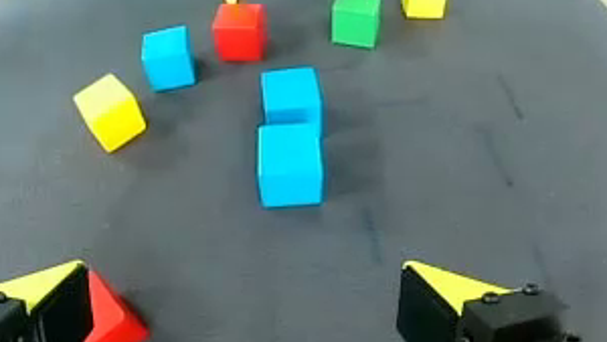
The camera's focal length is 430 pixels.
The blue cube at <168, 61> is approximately 3.2cm in width.
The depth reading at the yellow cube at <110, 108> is 23.9cm.
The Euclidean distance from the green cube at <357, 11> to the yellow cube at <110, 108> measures 17.2cm.
